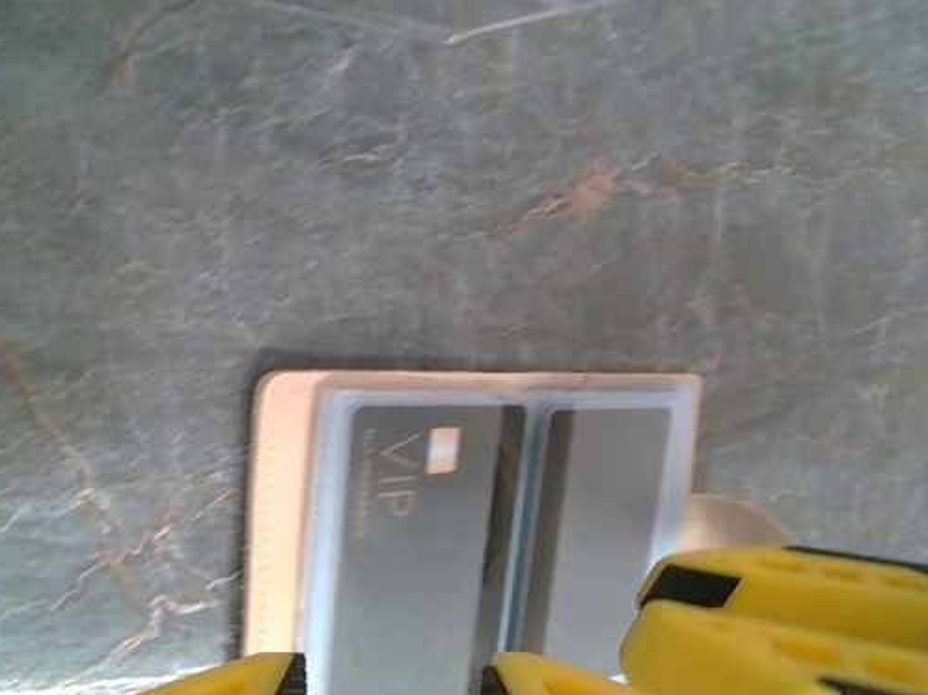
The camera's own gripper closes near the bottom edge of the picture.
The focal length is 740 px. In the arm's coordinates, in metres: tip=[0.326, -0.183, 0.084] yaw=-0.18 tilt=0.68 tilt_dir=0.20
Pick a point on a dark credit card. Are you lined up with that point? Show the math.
Dark credit card: at (412, 563)
Where the gripper would land if lowered straight down: (185, 526)
Gap right in the picture ≈ 0.051 m
Gap up in the picture ≈ -0.019 m
Picture right, in the arm's axes = (cos(yaw), sin(yaw)) = (cos(-0.18), sin(-0.18)) = (0.984, -0.179)
Picture up, in the arm's axes = (-sin(yaw), cos(yaw)) = (0.179, 0.984)
Move = gap right * picture right + gap up * picture up = 0.051 * (0.984, -0.179) + (-0.019) * (0.179, 0.984) = (0.047, -0.028) m
New position = tip + move = (0.326, -0.183) + (0.047, -0.028) = (0.373, -0.211) m
Length of the move = sqrt(0.047^2 + (-0.028)^2) = 0.055 m
Lined up (within 0.02 m)? 0.055 >= 0.02, so no
